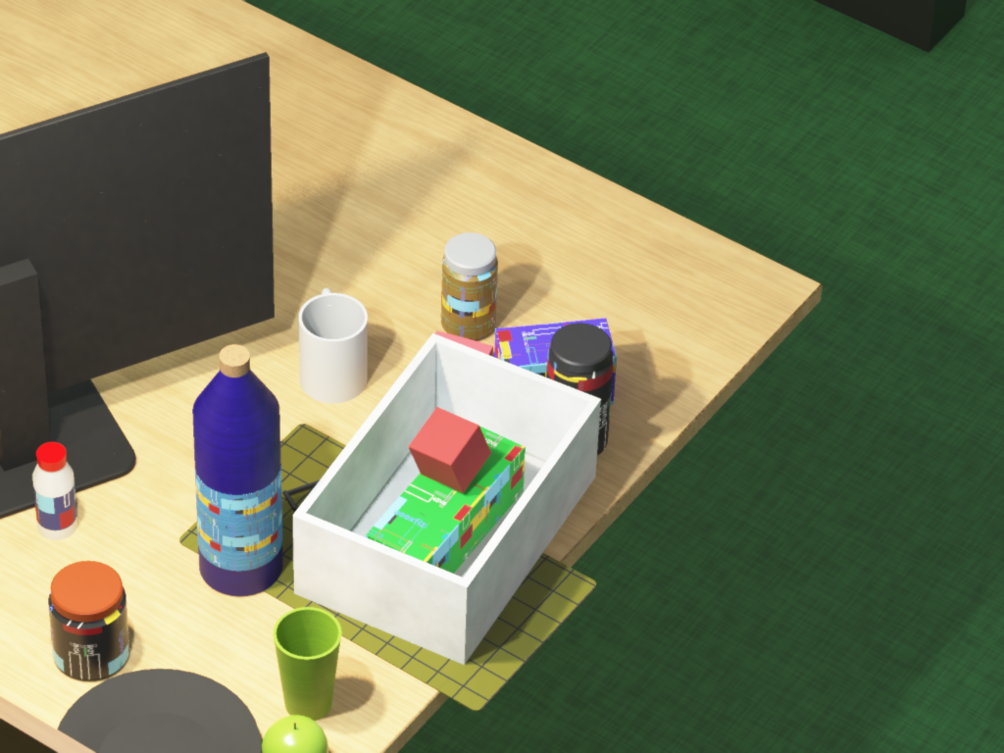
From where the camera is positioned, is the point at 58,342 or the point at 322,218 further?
the point at 322,218

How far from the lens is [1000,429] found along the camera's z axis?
525.0 centimetres

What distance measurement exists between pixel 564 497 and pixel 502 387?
0.456 ft

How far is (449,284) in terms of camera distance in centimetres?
422.5

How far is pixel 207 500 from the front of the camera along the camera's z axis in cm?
391.8

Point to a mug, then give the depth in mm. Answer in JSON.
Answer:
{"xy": [332, 347], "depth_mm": 4146}

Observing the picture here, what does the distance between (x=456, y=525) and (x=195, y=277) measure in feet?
1.29

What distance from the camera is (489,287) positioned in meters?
4.23

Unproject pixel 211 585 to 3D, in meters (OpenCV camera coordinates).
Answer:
(-0.302, 0.217, 4.011)

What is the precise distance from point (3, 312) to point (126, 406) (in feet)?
0.93

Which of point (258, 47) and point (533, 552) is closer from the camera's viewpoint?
point (533, 552)

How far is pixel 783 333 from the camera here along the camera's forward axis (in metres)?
4.33

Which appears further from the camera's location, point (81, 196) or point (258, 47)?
point (258, 47)

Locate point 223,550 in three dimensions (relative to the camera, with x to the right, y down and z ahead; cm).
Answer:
(-28.6, 17.8, 395.9)

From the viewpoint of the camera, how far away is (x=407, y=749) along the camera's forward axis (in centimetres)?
483.2

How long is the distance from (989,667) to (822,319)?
25.78 inches

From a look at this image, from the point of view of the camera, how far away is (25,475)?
4.11 m

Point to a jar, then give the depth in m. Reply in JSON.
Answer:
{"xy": [469, 286], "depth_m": 4.213}

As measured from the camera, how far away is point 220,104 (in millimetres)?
3936
